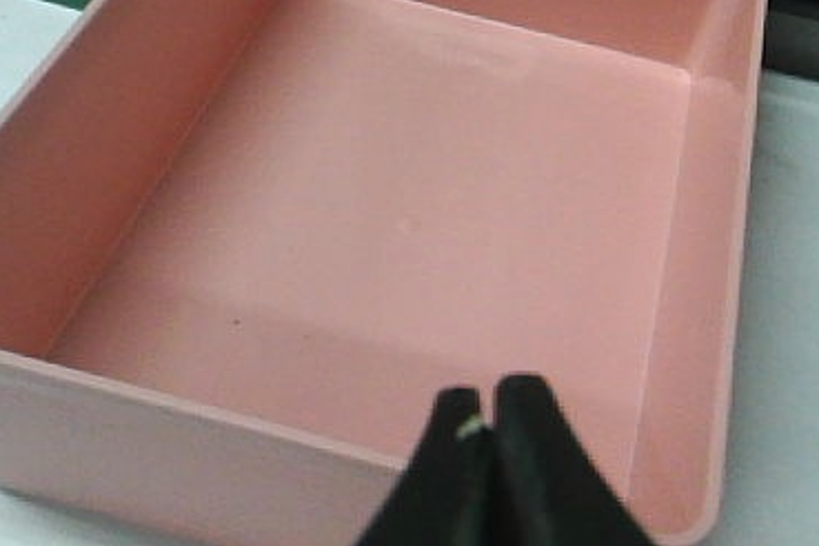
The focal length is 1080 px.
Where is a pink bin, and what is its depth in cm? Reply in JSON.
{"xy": [391, 132], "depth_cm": 49.1}
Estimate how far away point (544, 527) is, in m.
0.08
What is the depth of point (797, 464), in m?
0.40
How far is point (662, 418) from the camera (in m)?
0.37
